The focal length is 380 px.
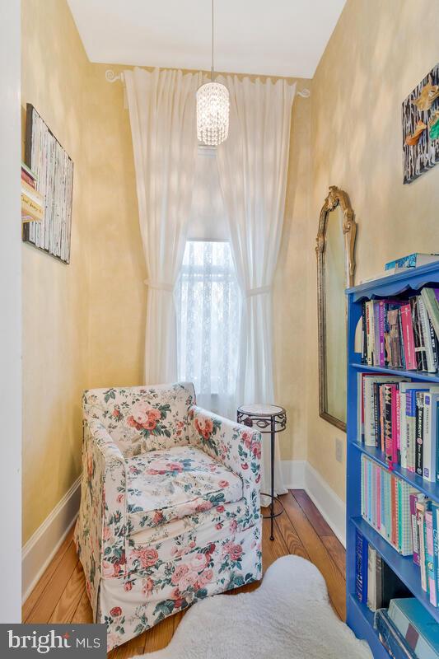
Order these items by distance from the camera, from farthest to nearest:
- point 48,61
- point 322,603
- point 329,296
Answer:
point 329,296, point 48,61, point 322,603

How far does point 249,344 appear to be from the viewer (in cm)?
278

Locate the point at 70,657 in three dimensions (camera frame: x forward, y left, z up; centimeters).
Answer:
(78, 30, -67)

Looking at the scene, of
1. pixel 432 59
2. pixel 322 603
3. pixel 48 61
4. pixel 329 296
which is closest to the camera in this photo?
pixel 432 59

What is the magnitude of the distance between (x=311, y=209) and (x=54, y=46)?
1.88m

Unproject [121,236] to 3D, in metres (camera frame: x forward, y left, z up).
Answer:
(2.79, 0.72, 0.68)

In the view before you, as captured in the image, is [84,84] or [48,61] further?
[84,84]

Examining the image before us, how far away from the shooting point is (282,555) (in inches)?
78.9

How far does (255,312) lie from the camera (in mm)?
2768

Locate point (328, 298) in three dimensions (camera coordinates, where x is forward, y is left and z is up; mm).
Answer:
(2457, -700, 199)

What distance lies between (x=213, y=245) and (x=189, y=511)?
186cm

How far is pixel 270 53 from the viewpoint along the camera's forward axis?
2.63m

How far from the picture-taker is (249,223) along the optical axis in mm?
2764

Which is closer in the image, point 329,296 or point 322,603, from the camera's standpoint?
point 322,603

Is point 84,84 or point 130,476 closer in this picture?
point 130,476

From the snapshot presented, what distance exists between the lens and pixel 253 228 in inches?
109

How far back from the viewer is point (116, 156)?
2777 mm

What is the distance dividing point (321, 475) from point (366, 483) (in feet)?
3.92

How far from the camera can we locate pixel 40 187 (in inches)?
70.9

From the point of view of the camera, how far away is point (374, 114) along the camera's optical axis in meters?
1.84

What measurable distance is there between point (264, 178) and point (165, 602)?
2.58 m

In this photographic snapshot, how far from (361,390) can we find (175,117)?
227 cm

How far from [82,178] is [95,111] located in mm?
564
